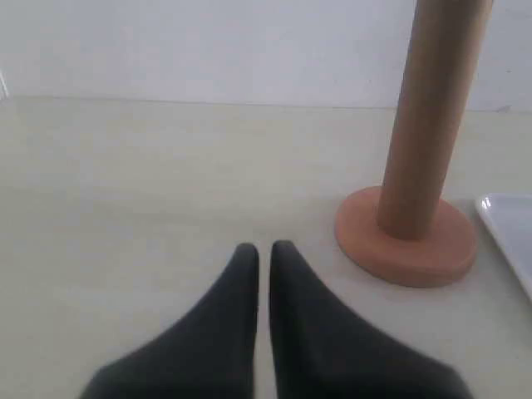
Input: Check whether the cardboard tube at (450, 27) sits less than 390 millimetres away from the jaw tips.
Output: yes
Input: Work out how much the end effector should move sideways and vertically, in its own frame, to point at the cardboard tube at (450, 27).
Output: 124 millimetres to the right and 71 millimetres up
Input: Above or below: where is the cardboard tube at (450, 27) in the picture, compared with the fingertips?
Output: above
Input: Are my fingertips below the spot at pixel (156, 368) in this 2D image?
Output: no
